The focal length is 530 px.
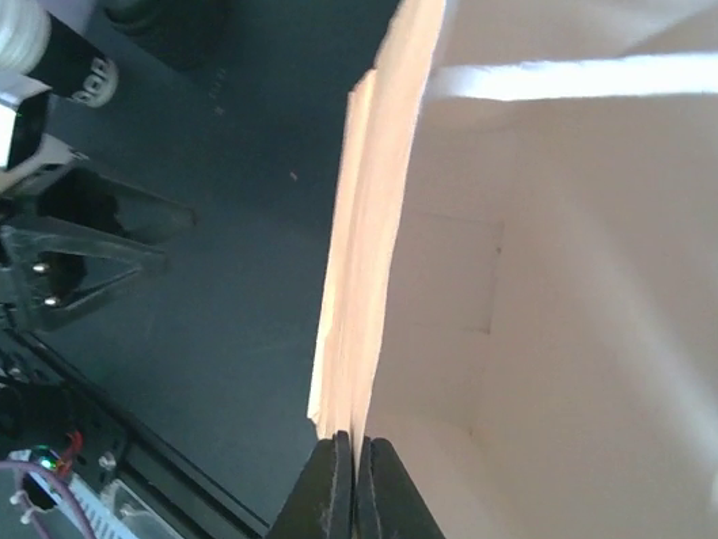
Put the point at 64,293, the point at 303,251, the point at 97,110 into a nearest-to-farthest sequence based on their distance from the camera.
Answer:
the point at 64,293 < the point at 303,251 < the point at 97,110

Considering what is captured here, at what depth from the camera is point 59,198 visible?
1.027 ft

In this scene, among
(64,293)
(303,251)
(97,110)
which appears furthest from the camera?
(97,110)

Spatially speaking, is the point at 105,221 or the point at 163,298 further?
the point at 163,298

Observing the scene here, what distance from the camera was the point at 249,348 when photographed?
0.464m

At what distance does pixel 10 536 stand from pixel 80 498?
0.416 feet

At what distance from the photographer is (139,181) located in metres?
0.562

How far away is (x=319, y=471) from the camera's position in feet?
0.255

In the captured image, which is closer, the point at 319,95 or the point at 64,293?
the point at 64,293

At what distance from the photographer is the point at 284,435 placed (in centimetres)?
43.4

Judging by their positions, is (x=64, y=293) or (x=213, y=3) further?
(x=213, y=3)

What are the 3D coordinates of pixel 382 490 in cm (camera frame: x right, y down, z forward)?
(0.3, 3.0, 7.1)

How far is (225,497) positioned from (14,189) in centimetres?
29.8

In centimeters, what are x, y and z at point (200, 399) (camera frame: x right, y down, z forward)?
(-14.5, 11.9, 47.7)

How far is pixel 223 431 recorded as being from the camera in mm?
461

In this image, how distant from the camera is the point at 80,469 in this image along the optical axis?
1.677ft

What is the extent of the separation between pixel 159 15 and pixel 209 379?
340mm

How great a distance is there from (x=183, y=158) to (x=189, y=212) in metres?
0.223

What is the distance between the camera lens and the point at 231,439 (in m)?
0.456

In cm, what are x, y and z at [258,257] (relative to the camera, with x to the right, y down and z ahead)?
(-9.1, -1.1, 47.6)

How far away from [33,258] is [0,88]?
0.280 ft

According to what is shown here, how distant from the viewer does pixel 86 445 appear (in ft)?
1.676

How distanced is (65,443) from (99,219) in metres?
0.298
